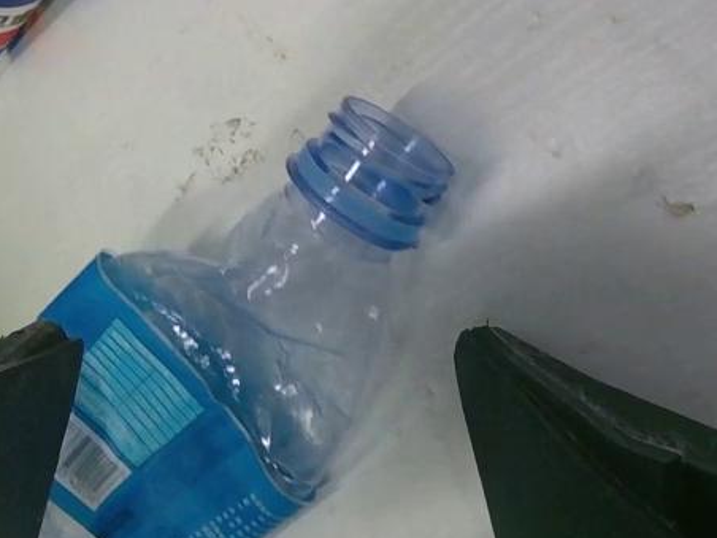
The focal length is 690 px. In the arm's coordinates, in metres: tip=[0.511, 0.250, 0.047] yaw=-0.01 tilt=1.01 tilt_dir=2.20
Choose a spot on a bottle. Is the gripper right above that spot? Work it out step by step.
Bottle: at (232, 346)
Spot straight below the gripper: (359, 311)
Gap right in the image: about -0.030 m
Gap up in the image: about -0.011 m
Image right, in the arm's axes = (cos(yaw), sin(yaw)) = (cos(-0.01), sin(-0.01)) = (1.000, -0.010)
Image up, in the arm's axes = (-sin(yaw), cos(yaw)) = (0.010, 1.000)
Move = gap right * image right + gap up * image up = -0.030 * (1.000, -0.010) + (-0.011) * (0.010, 1.000) = (-0.030, -0.011) m
New position = tip + move = (0.511, 0.250) + (-0.030, -0.011) = (0.481, 0.239) m
Distance to move = sqrt((-0.030)^2 + (-0.011)^2) = 0.032 m
Lined up (within 0.02 m)? 0.032 >= 0.02, so no
